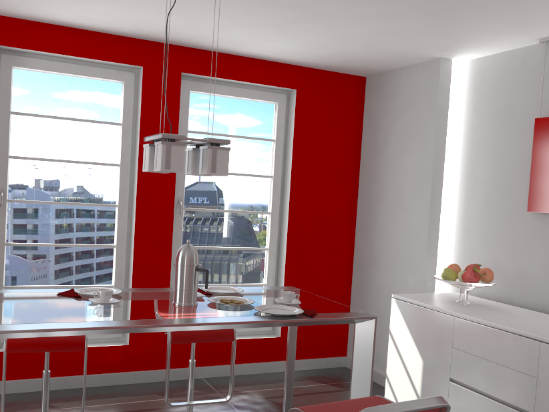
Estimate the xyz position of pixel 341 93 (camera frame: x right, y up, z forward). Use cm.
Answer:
(58, 97, 520)

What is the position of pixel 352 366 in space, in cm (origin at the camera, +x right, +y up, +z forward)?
(36, -73, 267)

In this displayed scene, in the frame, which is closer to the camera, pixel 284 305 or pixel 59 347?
pixel 284 305

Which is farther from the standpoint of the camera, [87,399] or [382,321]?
[382,321]

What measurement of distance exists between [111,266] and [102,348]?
61 centimetres

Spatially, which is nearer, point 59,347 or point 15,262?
point 59,347

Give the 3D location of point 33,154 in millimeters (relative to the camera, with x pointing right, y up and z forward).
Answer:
(-1732, 369, 4222)

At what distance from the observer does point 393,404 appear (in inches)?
75.1

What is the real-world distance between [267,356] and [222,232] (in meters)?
1.13

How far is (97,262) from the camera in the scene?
446cm

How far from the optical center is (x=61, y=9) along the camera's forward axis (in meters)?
3.76

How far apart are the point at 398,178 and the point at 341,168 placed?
0.59 metres

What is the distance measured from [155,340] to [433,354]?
211cm

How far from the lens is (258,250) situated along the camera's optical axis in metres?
5.04

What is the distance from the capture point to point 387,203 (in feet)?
16.2

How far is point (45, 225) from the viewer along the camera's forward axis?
4.28 m

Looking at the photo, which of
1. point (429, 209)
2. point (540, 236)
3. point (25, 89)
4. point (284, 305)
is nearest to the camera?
point (284, 305)

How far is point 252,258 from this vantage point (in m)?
5.03

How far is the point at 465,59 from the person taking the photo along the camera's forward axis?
446cm

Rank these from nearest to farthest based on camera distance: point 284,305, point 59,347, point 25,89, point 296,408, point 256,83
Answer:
point 296,408 → point 284,305 → point 59,347 → point 25,89 → point 256,83

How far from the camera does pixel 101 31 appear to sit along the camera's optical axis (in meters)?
4.26

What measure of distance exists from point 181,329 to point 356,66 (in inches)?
128

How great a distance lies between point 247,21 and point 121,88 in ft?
4.01
